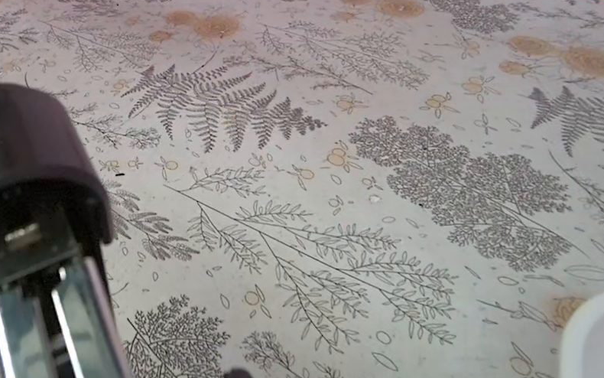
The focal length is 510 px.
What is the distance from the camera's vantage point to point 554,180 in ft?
1.23

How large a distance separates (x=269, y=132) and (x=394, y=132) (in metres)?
0.08

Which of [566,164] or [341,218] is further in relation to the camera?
[566,164]

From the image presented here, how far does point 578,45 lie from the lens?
1.605ft

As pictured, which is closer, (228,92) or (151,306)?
(151,306)

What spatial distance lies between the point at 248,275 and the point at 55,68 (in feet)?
0.86

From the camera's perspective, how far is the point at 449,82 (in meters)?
0.44

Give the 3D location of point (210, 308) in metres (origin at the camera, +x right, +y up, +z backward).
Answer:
(-0.048, -0.058, -0.277)

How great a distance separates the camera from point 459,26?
0.50 m

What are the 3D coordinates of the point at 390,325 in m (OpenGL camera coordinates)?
(0.037, -0.059, -0.287)

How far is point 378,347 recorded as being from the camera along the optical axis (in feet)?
0.91

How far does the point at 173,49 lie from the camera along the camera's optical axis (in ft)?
1.47

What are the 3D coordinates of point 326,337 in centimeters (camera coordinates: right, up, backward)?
(0.8, -6.5, -27.7)

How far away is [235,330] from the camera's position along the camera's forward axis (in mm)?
271

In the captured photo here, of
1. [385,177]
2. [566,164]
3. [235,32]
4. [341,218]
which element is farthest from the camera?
[235,32]

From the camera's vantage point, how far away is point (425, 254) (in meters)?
0.32

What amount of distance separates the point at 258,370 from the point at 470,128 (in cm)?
22.8

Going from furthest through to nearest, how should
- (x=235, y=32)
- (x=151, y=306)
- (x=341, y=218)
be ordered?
(x=235, y=32) → (x=341, y=218) → (x=151, y=306)

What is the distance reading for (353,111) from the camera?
40.6 cm

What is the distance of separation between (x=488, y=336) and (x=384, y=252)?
5.6 centimetres

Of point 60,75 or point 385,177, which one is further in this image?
point 60,75

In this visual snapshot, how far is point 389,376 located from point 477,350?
0.04m

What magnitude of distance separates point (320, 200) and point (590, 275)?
0.429 ft
